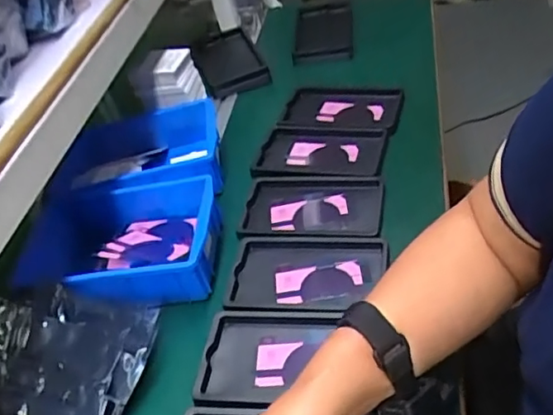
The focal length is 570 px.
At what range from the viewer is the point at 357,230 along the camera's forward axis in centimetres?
60.4

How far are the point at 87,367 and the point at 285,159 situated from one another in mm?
349

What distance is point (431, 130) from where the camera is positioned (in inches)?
45.31

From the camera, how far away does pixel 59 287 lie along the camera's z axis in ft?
1.84

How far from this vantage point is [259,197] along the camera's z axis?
0.68 meters

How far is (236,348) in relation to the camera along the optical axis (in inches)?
21.03

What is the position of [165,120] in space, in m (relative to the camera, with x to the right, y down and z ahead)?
(-0.148, -0.117, 0.770)

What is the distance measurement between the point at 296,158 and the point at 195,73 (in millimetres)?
186

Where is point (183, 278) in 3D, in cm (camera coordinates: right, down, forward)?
(-8.9, 6.8, 55.5)

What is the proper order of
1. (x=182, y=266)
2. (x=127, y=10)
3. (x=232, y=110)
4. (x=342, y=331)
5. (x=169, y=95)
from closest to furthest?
(x=342, y=331)
(x=182, y=266)
(x=127, y=10)
(x=169, y=95)
(x=232, y=110)

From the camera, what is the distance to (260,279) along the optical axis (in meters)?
0.59

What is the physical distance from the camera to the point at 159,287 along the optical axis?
0.56 m

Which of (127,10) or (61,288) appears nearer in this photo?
(61,288)

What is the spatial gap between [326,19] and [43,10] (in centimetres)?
55.0

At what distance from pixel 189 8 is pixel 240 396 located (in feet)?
2.35

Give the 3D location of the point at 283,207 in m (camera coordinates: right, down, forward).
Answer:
(0.009, 0.000, 0.660)

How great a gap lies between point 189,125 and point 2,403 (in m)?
0.42

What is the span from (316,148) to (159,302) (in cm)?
28.6

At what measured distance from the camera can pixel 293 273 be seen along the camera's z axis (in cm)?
58.8

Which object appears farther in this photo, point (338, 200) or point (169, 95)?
point (169, 95)

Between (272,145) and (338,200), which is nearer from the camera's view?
(338,200)

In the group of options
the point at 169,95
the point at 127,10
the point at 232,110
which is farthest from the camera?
the point at 232,110

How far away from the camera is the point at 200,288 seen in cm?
57.1
